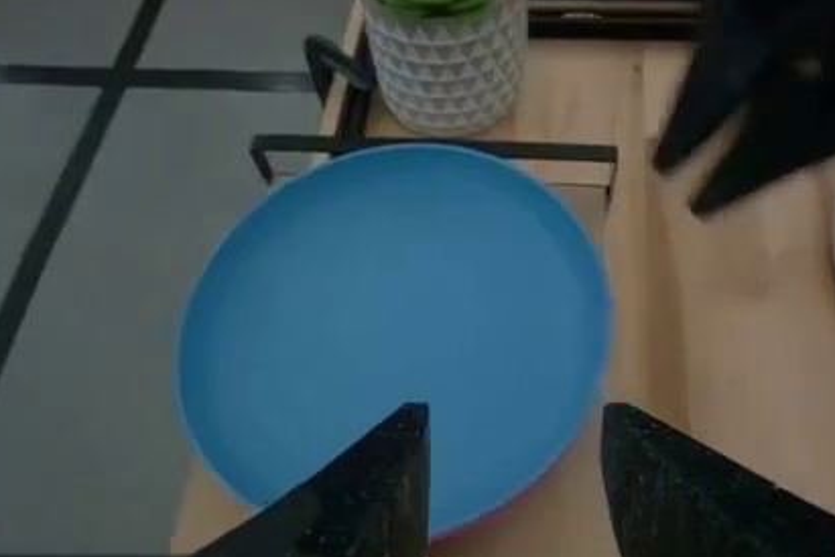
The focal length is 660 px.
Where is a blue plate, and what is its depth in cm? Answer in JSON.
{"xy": [393, 338], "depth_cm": 31.5}
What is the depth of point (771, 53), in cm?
20.8
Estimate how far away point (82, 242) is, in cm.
151.0
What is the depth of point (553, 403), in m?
0.28
